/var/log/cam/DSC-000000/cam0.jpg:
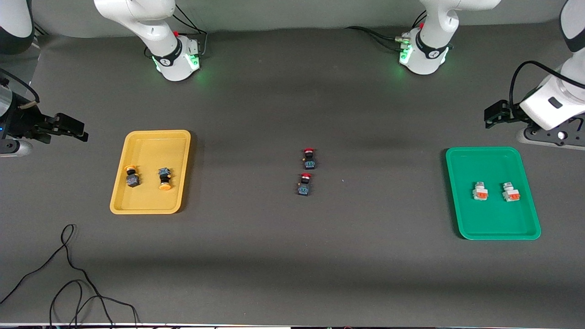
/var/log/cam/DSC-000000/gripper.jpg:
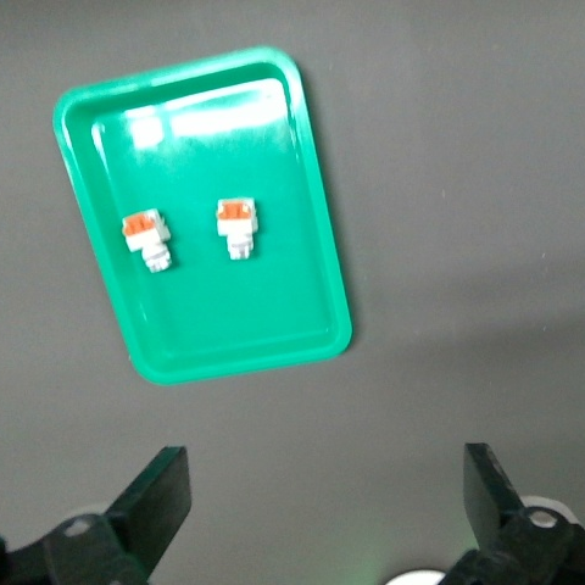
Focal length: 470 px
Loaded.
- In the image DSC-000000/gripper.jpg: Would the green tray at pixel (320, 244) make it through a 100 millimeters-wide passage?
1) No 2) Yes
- 1) No
